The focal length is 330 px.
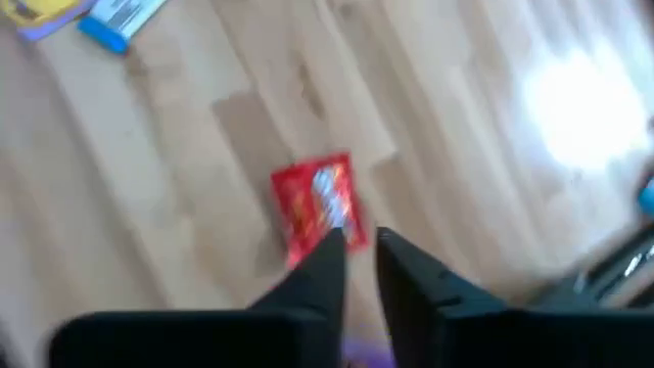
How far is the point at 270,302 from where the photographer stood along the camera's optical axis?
0.06m

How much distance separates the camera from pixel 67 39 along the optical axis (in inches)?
9.52

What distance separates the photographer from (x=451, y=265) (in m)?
0.30

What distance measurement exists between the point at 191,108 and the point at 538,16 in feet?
1.22

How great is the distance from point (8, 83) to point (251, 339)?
0.30 m

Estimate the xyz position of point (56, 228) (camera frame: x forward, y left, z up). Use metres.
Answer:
(0.228, 0.192, -0.030)

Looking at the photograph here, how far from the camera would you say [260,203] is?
265mm

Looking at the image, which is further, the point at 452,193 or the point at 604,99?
the point at 604,99

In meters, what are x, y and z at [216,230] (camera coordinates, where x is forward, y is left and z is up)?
(0.255, 0.090, -0.035)

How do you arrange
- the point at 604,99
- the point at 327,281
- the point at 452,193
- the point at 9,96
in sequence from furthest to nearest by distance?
the point at 604,99
the point at 452,193
the point at 9,96
the point at 327,281

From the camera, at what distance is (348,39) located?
0.30 metres

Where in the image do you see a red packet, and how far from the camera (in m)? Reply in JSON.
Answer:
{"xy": [319, 209], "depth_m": 0.266}

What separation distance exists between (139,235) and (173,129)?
3.26 inches

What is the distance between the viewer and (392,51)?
31.1 cm

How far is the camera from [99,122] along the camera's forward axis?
242mm

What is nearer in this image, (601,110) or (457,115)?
(457,115)

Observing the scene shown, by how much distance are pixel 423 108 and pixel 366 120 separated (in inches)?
2.35

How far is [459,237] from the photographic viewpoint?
308 mm
